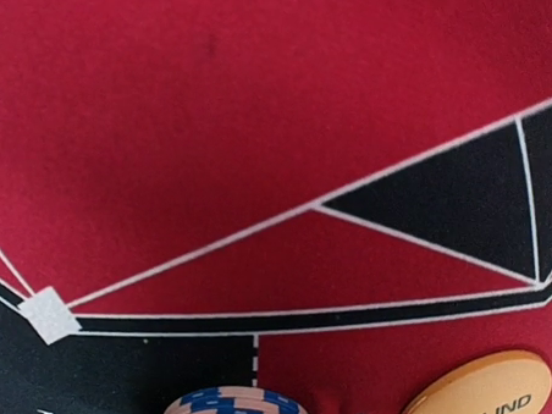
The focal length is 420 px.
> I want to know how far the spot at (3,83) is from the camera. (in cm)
Roughly 5.7 cm
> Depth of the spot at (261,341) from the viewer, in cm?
Roughly 8.3 cm
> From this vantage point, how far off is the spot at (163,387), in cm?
Roughly 8.9 cm
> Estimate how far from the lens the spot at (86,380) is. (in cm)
Roughly 8.7 cm
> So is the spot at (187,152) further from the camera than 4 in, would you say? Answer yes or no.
No
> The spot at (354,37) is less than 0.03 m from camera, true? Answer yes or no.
No
